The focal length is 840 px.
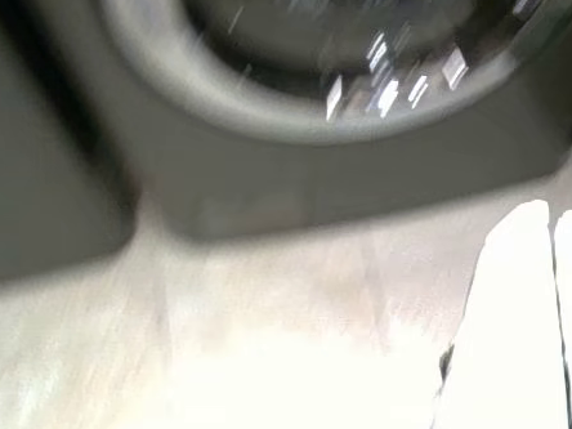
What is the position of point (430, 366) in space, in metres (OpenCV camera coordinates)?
(0.231, 0.241, 1.322)

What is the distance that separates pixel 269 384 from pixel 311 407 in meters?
0.075

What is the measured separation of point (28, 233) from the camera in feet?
4.322

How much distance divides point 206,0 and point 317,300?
59.3 centimetres

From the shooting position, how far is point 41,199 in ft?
4.109

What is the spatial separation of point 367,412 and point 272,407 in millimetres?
147

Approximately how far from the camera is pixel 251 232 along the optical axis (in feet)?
4.615

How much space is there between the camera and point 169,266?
1448 millimetres

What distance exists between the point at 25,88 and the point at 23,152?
4.31 inches

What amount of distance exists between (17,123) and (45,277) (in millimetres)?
400

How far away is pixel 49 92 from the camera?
1.117 metres

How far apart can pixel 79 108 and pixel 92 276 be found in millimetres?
342

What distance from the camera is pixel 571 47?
1.095m

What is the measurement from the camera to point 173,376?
1.366 metres

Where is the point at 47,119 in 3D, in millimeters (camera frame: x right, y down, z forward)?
(-280, -112, 1135)

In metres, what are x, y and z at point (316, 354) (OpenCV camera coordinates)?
(0.051, 0.223, 1.352)

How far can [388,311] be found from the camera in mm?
1370

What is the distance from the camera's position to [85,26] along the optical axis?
955 mm
